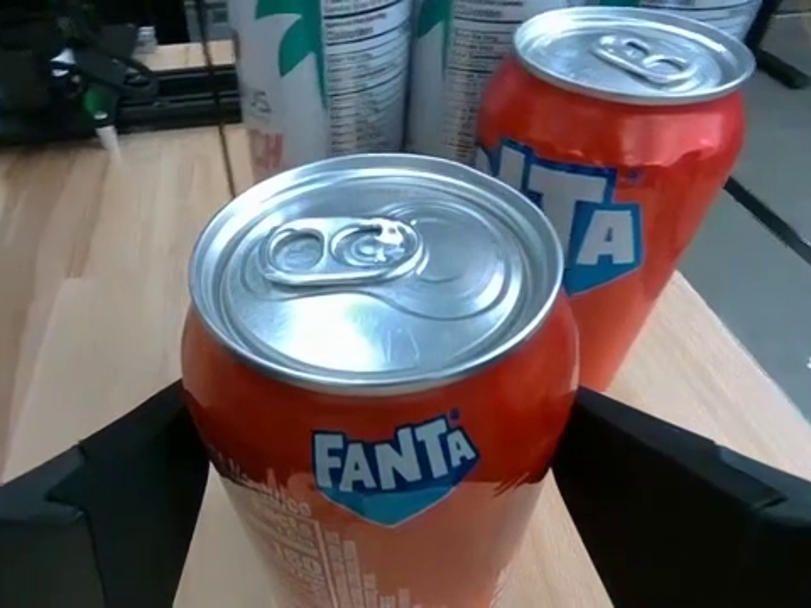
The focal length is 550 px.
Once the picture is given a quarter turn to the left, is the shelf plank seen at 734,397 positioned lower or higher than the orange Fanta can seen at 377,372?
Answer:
Higher
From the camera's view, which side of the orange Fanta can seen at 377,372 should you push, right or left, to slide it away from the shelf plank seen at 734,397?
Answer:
Right
